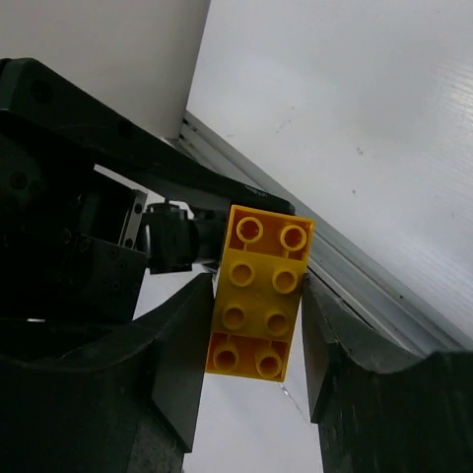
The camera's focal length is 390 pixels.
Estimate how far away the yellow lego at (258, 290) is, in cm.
15.0
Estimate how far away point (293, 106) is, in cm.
45.7
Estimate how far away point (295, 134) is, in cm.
45.7
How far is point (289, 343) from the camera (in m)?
0.148
